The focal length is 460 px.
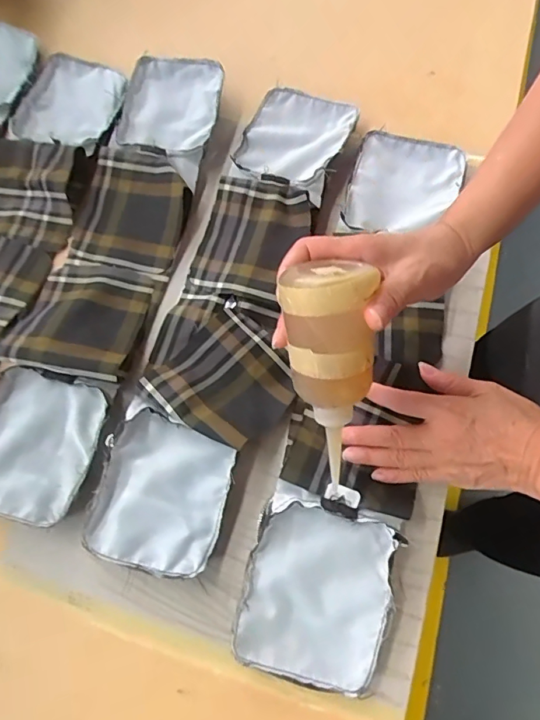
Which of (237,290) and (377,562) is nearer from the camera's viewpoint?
(377,562)

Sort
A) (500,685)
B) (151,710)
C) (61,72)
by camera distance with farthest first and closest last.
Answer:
(500,685) > (61,72) > (151,710)

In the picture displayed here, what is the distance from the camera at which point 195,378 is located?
0.44 metres

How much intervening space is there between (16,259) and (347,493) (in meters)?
0.41

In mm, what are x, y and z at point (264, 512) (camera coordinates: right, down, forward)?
(-5, 133, 402)

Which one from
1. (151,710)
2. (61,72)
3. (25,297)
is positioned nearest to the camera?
(151,710)

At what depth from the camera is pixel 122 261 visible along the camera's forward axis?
0.49 metres

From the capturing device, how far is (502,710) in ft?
3.22

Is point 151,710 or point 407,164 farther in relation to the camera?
point 407,164

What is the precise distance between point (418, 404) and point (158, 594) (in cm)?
27.5

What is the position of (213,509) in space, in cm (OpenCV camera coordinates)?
(-4.9, 13.0, 40.2)

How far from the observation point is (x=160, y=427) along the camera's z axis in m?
0.42

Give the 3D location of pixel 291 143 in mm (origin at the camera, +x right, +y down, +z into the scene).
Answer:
(24, -248, 529)

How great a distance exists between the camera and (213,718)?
0.36m

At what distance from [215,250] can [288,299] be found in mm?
224

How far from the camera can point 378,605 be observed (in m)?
0.37

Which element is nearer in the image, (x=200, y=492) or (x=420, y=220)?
(x=200, y=492)

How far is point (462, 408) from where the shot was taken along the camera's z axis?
374 mm

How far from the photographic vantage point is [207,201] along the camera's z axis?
1.676 feet

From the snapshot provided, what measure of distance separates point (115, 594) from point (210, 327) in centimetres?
25.0

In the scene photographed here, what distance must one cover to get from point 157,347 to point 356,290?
0.784 ft

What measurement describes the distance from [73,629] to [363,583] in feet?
0.81

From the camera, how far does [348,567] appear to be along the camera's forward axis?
14.91 inches
